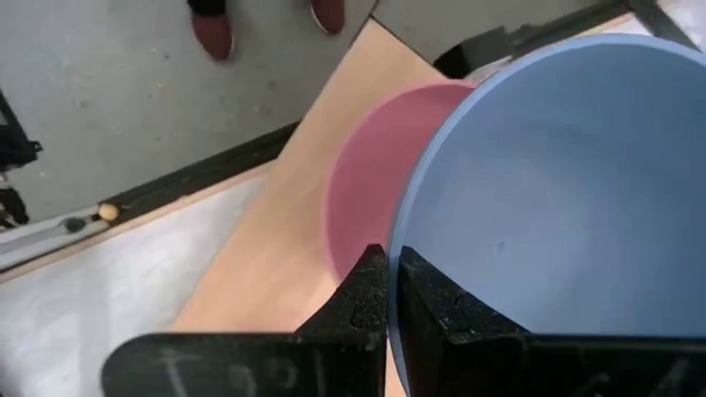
Measured from the camera, the closer of point (x=41, y=167) and point (x=167, y=242) is point (x=167, y=242).
From the lens, point (x=685, y=292) is about 13.9 cm away.
The estimated depth of point (x=481, y=43) from the camera is 26.5 cm.
The z-distance from the camera to point (x=65, y=131) is 91.5 cm.
From where the picture was taken, point (x=333, y=114) is about 24.9 cm away.
The range from the camera to point (x=64, y=309) is 25.5 cm.
